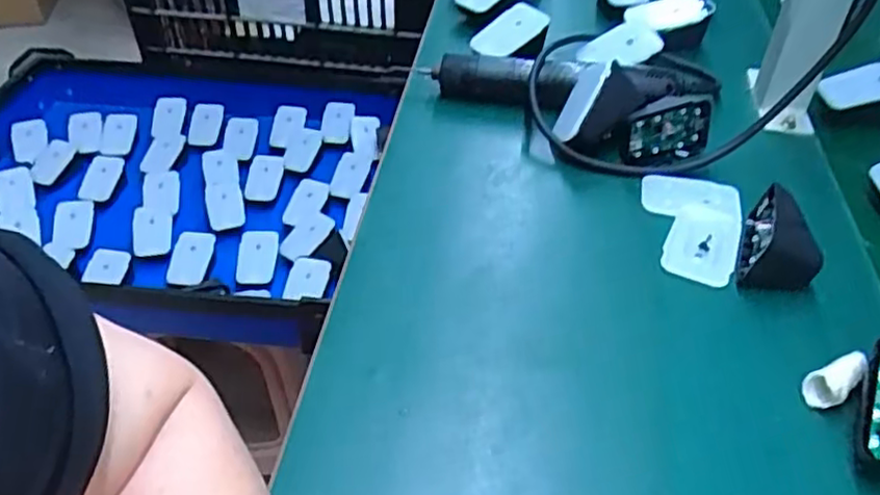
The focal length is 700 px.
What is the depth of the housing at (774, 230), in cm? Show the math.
Endpoints: (776, 183), (776, 290)
Physical size ≈ 7.0 cm
Size in the image = 290 - 183 = 107 px
Depth = focal length × physical size / size in the image = 700 × 7.0 / 107 = 45.8 cm
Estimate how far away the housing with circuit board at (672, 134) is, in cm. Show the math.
Endpoints: (623, 130), (709, 130)
Physical size ≈ 6.6 cm
Size in the image = 709 - 623 = 86 px
Depth = focal length × physical size / size in the image = 700 × 6.6 / 86 = 53.7 cm
